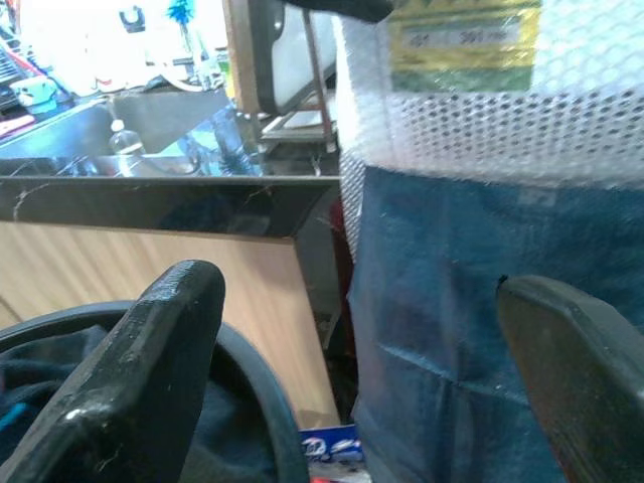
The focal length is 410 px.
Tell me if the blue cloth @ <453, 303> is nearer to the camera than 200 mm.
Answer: nope
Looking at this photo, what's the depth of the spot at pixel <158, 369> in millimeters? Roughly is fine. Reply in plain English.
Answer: About 63 mm.
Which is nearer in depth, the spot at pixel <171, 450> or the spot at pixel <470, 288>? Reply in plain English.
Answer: Going with the spot at pixel <171, 450>.
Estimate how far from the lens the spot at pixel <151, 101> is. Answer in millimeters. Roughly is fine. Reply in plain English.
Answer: Roughly 1065 mm from the viewpoint.
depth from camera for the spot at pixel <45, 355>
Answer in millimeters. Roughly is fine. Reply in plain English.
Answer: About 201 mm from the camera.
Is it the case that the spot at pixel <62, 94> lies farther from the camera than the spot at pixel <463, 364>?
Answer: yep
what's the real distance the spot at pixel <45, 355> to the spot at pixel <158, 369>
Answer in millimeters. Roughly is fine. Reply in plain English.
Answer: About 182 mm, straight-line.
